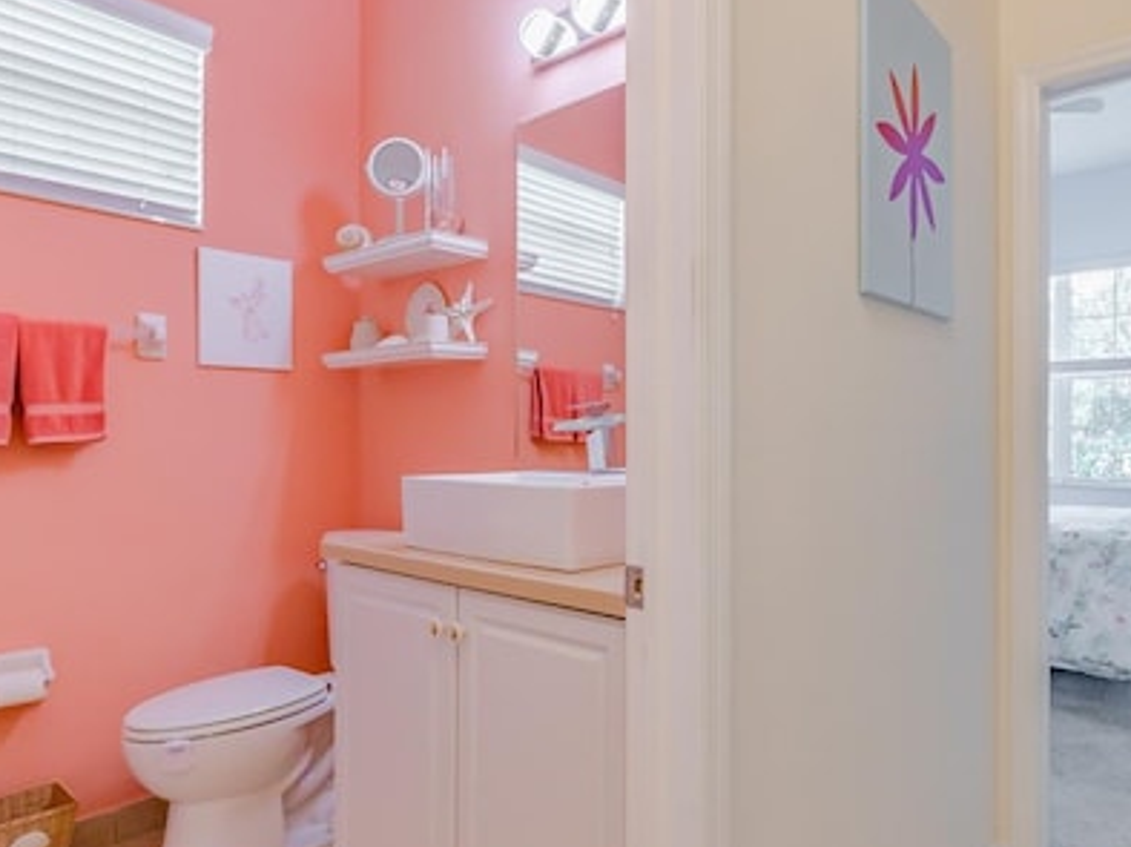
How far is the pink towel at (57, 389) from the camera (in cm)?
201.8
